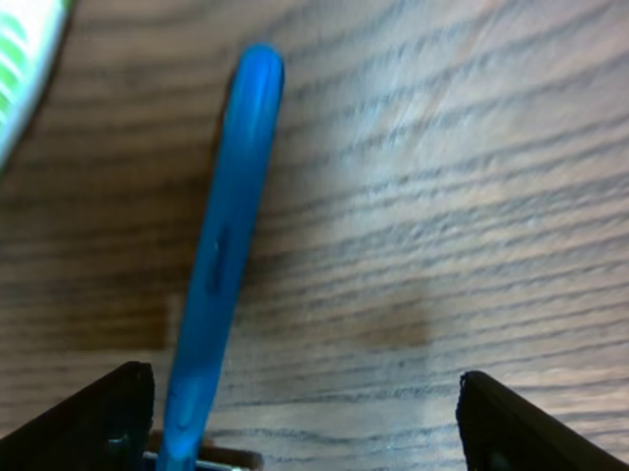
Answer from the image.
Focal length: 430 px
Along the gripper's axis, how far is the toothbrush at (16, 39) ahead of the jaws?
2.8 centimeters
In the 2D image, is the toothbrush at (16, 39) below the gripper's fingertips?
No
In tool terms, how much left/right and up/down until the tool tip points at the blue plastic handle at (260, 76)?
Left: 0.9 centimeters / up: 6.3 centimeters
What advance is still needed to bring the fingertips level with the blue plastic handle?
2.7 centimeters
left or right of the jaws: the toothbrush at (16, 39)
Left
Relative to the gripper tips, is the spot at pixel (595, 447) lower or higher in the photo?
Lower
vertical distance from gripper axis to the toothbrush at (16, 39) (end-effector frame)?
Up: 7.0 centimeters
